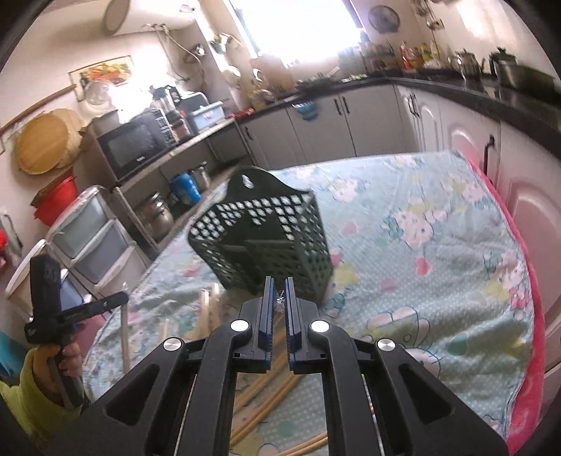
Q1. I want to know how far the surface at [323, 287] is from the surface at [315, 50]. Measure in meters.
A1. 2.171

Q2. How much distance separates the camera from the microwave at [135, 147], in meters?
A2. 0.863

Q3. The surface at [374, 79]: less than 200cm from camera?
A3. Yes.

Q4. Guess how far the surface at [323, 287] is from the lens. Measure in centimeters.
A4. 26.5

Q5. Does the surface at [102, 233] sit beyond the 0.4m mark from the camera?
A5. Yes.

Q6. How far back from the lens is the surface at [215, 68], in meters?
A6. 1.531

